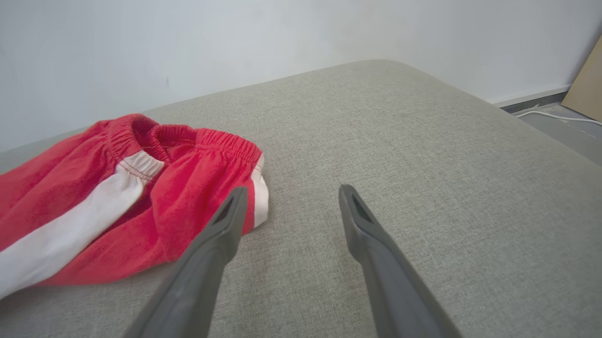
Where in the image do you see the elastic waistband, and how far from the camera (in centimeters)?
[178, 141], 16.5 centimeters

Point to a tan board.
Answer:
(585,85)

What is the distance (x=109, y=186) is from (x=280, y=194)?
0.352 ft

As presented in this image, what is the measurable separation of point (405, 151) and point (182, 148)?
6.82 inches

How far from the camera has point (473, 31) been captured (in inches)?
20.61

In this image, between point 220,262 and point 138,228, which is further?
point 138,228

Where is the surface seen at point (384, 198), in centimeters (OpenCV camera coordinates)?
(5.7, 0.7, 16.1)

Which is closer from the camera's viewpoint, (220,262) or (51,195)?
(220,262)

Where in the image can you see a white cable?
[559, 117]

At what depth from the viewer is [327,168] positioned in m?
0.19

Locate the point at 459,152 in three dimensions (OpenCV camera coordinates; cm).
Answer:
(12.8, -2.9, 18.7)

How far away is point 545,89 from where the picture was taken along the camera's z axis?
0.68 meters

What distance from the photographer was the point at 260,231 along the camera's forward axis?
152mm

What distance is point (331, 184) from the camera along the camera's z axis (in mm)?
174

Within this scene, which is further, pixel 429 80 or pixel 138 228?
pixel 429 80

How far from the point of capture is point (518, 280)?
4.49 inches

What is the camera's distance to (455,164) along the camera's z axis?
178 millimetres

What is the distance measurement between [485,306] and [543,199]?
0.09m

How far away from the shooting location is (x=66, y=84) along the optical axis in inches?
17.09

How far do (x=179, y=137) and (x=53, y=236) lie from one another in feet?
0.30
